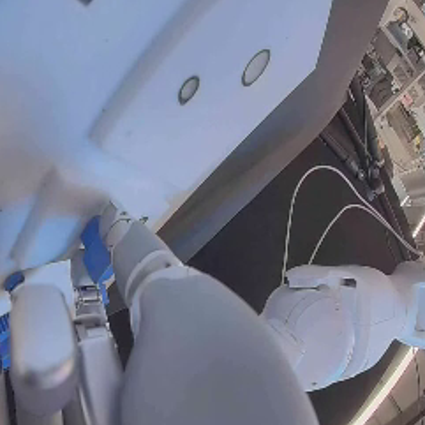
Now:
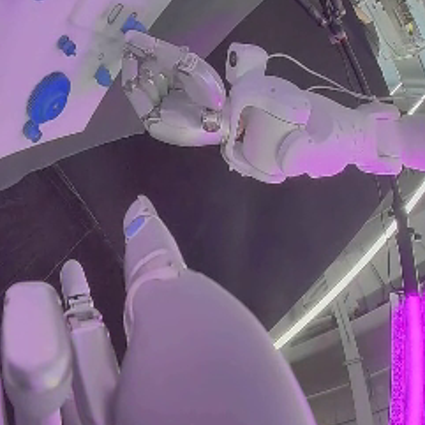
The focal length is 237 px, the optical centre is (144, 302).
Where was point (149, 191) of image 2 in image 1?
hidden
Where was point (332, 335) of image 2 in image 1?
out of view
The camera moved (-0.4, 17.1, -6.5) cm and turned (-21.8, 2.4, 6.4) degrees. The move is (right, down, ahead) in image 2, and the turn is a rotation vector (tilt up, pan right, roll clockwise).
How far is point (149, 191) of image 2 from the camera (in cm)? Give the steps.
Match in image 1: hidden, so can't triangulate
Estimated depth ≈ 98.4 cm
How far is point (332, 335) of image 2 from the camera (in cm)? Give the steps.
Match in image 1: out of view, so can't triangulate
Estimated depth ≈ 242.4 cm
